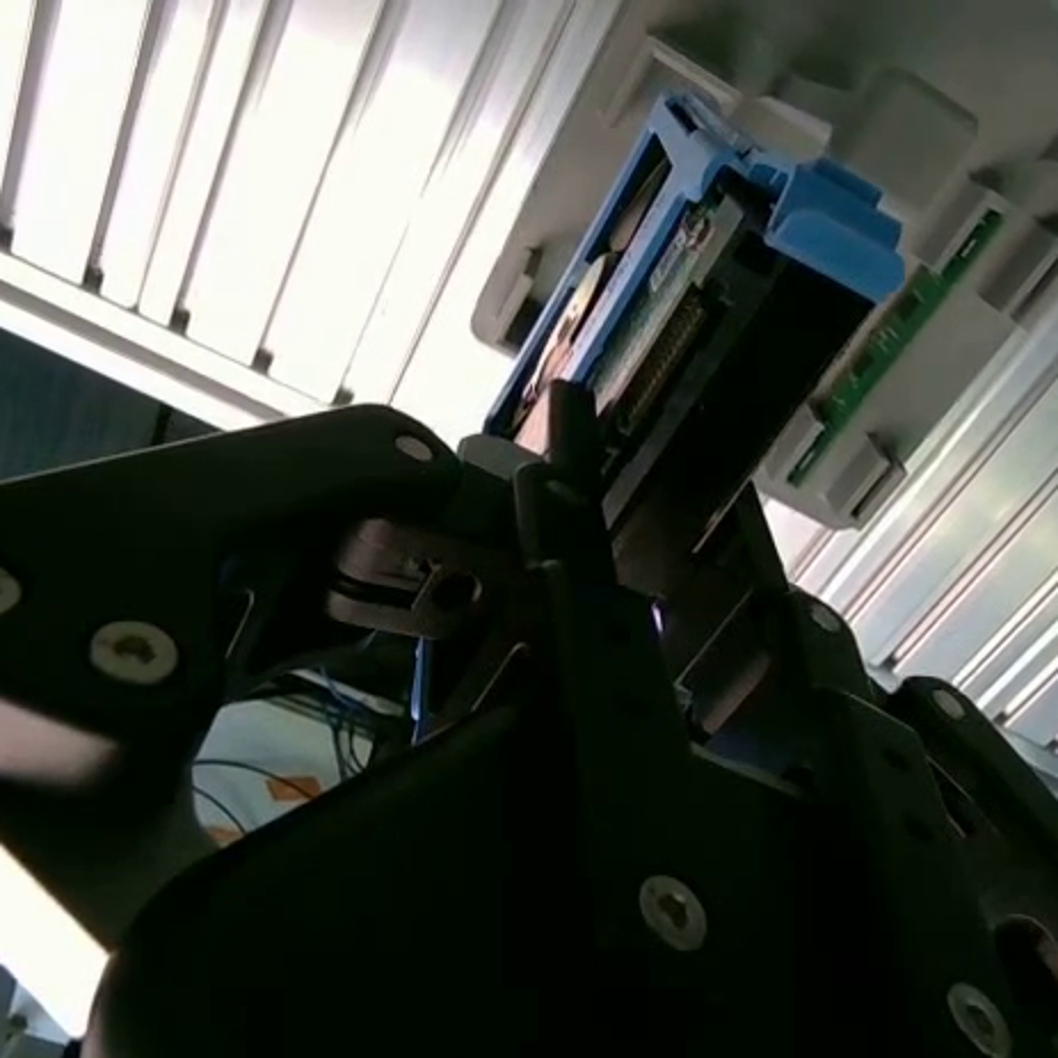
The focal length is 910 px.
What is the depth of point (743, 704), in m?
0.12
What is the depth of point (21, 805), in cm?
6.8
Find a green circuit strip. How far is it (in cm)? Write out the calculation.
Location: (912, 309)
Edge pixels: (821, 427), (989, 210)
Apparent size = √((989 − 821)² + (427 − 210)²) = 274 px
Actual size ≈ 10.5 cm
Depth = focal length × actual size / apparent size = 910 × 10.5 / 274 = 34.9 cm
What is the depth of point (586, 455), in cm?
12.9
